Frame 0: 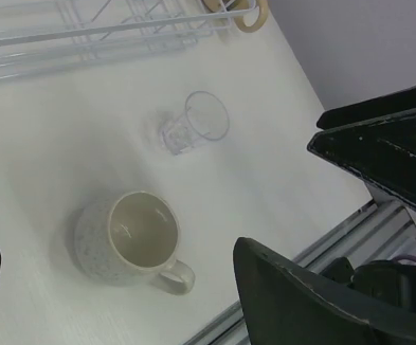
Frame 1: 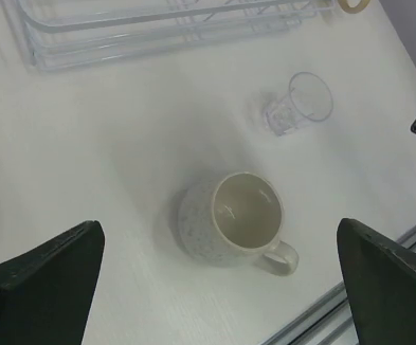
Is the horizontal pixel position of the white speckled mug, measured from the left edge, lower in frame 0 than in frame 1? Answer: yes
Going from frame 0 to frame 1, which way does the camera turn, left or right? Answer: left
